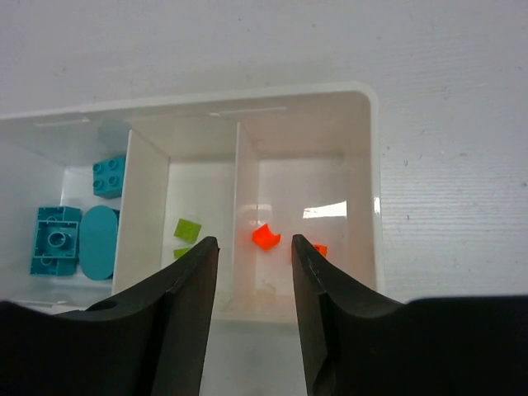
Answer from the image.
**Question:** If the robot visits the orange lego at (265,236) first and then the teal legos at (58,238), which way does it travel between them, right or left?
**Answer:** left

**Question:** Which side of the gripper, left or right, faces toward the teal legos at (58,238) in the camera image?
**Answer:** left

